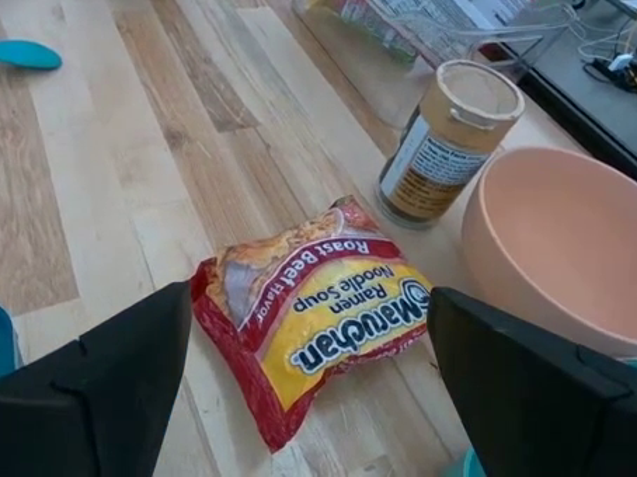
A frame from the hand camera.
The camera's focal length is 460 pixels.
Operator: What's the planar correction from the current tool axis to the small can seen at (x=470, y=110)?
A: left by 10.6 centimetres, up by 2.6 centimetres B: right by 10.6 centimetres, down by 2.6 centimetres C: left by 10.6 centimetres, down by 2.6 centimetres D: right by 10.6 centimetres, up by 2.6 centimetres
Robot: D: right by 10.6 centimetres, up by 2.6 centimetres
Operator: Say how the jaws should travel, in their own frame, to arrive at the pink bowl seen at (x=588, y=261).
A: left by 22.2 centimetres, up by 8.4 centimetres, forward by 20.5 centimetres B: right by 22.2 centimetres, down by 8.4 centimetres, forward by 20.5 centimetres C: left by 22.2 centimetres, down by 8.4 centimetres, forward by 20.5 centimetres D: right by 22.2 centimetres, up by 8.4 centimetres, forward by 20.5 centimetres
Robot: B: right by 22.2 centimetres, down by 8.4 centimetres, forward by 20.5 centimetres
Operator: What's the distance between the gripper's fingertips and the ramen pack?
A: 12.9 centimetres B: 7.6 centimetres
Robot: A: 12.9 centimetres
